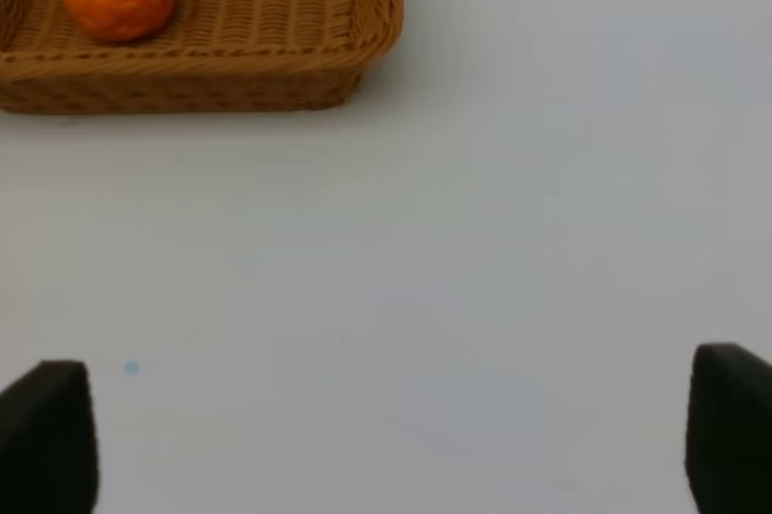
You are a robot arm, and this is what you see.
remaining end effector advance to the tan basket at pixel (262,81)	40cm
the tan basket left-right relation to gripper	left
